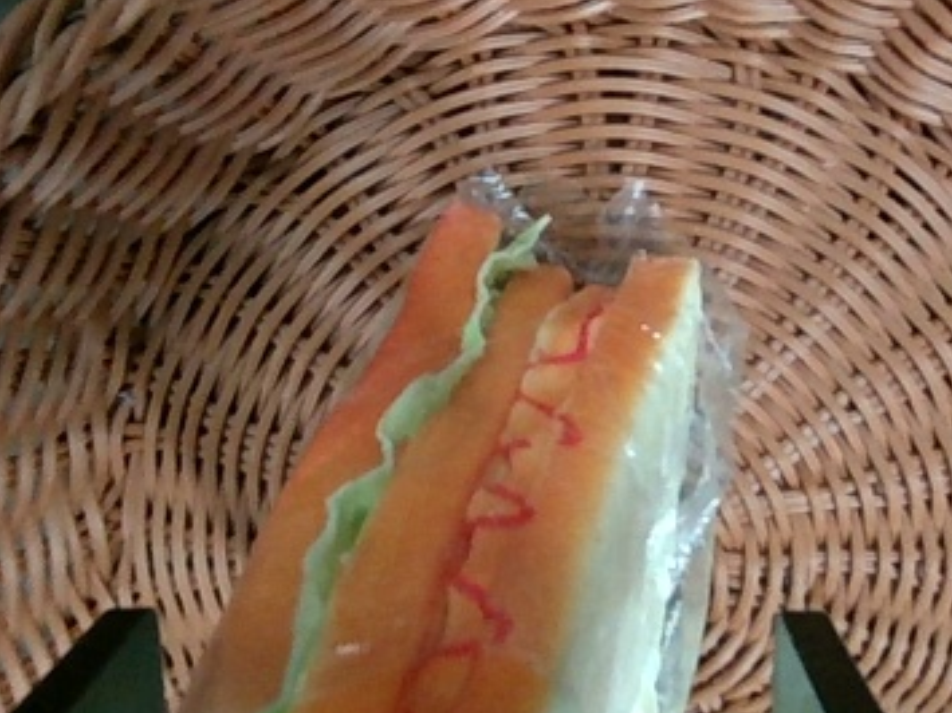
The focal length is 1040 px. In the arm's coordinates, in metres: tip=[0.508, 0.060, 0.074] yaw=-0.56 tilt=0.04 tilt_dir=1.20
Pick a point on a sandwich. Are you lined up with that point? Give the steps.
Sandwich: pixel (467, 566)
Spot straight below the gripper: (477, 631)
Offset right in the image ≈ 0.003 m
Offset up in the image ≈ 0.024 m
Image right, in the arm's axes = (cos(yaw), sin(yaw)) = (cos(-0.56), sin(-0.56)) = (0.847, -0.531)
Image up, in the arm's axes = (-sin(yaw), cos(yaw)) = (0.531, 0.847)
Move = offset right × image right + offset up × image up = 0.003 × (0.847, -0.531) + 0.024 × (0.531, 0.847) = (0.015, 0.019) m
Target = tip + move = (0.508, 0.060) + (0.015, 0.019) = (0.523, 0.079) m
Distance to move = √(0.015² + 0.019²) = 0.024 m
Lined up (within 0.02 m)? 0.024 ≥ 0.02, so no
